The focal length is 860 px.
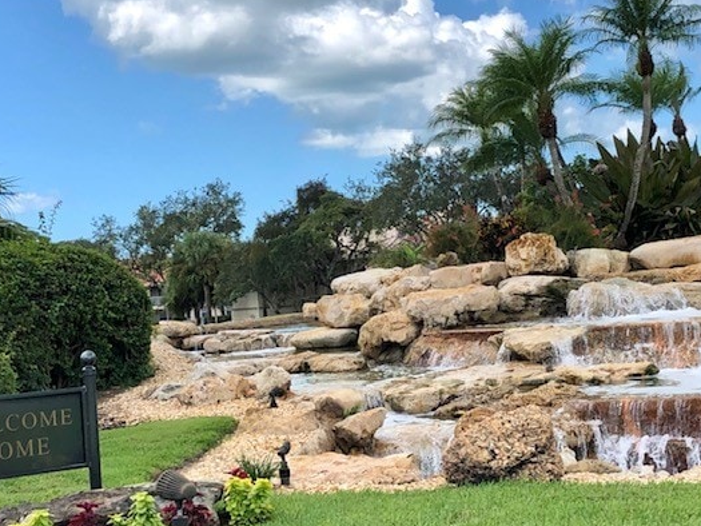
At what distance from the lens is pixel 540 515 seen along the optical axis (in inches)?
195

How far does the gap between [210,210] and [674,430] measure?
169ft

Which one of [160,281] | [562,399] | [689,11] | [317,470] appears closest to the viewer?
[317,470]

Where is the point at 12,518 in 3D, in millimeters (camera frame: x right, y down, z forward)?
(-2064, 1563, 5220)

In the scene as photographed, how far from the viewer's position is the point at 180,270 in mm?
49100

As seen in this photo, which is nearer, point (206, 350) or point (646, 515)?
point (646, 515)

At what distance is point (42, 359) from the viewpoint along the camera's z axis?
13.5m

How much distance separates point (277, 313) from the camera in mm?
45765

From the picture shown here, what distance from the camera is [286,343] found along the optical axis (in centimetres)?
2680

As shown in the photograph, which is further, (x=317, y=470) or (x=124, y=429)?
(x=124, y=429)

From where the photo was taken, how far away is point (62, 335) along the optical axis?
1382 centimetres

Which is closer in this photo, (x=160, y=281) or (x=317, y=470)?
(x=317, y=470)

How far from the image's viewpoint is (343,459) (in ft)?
28.8

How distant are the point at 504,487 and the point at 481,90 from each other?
25309 mm

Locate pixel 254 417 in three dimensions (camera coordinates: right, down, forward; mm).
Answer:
(-1313, 2106, 11672)

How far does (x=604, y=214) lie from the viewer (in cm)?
2465

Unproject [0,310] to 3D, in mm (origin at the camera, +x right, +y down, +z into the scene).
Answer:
(-5233, 710, 12804)

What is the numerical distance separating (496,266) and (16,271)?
10973 mm

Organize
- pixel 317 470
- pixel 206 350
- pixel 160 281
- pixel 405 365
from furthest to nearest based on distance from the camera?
1. pixel 160 281
2. pixel 206 350
3. pixel 405 365
4. pixel 317 470

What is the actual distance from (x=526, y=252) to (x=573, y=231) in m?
3.21

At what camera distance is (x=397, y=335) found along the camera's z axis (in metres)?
18.1

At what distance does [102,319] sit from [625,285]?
10.3 meters

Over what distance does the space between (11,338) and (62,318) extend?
1.01 meters
